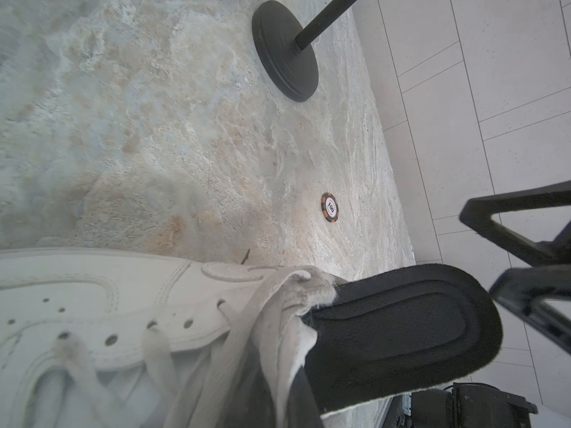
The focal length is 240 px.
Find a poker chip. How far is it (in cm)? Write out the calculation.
Position in the image: (329, 202)
Endpoints: (326, 192), (332, 221)
Span in the image = √((332 - 326)² + (221 - 192)²) = 30 px
Real span ≈ 3.9 cm
Depth = focal length · real span / span in the image = 240 · 3.9 / 30 = 31.2 cm
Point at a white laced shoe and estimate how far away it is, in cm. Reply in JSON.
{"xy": [121, 336], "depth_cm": 10.1}
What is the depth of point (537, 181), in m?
0.46
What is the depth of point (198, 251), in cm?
18.3
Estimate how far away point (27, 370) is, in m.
0.09
